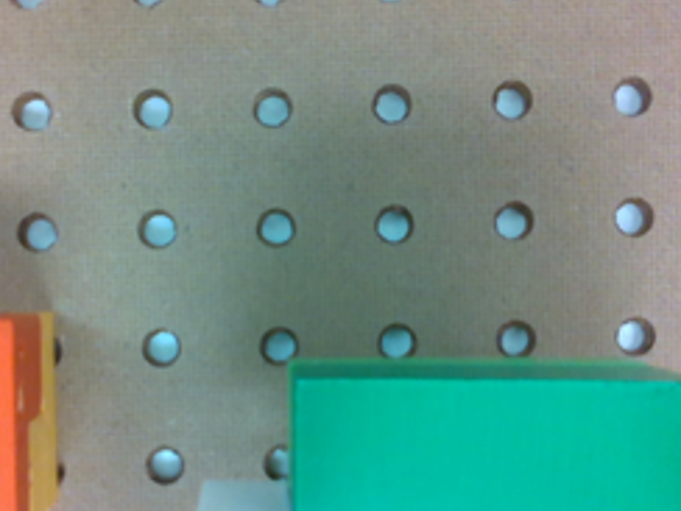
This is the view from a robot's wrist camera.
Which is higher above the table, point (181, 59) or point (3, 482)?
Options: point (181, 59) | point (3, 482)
point (3, 482)
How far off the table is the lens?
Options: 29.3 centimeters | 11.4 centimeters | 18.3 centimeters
18.3 centimeters
